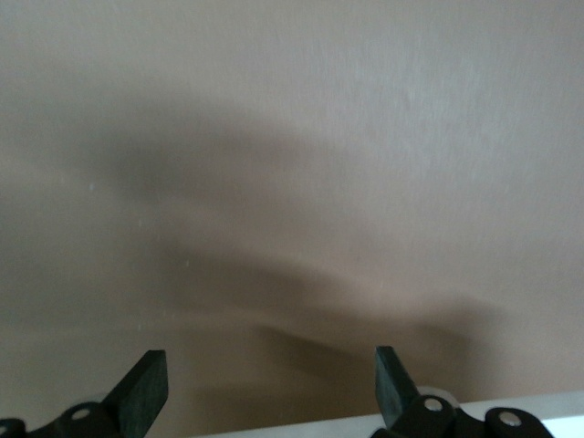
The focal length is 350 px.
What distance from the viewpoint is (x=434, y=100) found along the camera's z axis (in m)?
0.17

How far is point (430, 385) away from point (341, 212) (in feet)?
0.40

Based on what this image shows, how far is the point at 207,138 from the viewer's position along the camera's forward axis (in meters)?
0.17

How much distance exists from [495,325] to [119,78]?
9.36 inches

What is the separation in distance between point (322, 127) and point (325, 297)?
0.09m

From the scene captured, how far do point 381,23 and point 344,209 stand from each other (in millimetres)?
88

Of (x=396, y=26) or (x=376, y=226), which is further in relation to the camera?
(x=376, y=226)

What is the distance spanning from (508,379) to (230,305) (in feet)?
0.56

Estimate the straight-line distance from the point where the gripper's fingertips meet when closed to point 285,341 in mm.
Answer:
42

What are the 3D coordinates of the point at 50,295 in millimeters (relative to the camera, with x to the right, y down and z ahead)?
(-138, 41, 198)

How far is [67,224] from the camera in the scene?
187mm

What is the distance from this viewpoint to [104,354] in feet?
0.69

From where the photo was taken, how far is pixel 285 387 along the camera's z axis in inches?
8.40

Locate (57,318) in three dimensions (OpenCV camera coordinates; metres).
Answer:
(-0.138, 0.056, 0.203)

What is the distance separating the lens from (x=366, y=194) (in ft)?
0.59

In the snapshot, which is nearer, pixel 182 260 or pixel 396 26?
pixel 396 26

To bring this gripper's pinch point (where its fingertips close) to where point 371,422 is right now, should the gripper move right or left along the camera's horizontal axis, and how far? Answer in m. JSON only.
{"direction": "right", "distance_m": 0.050}

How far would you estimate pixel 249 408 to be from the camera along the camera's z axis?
21.8cm

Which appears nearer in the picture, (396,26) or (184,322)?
(396,26)

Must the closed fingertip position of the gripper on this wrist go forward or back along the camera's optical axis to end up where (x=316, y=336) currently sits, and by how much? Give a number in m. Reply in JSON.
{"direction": "forward", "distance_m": 0.039}

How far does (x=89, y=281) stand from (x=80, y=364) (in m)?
0.06

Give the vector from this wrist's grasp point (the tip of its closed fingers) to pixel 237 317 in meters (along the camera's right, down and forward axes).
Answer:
(-0.022, -0.009, 0.037)

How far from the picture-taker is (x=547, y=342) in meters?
0.20

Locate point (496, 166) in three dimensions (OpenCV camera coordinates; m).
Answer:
(0.101, -0.028, 0.176)

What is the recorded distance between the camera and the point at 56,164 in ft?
0.58
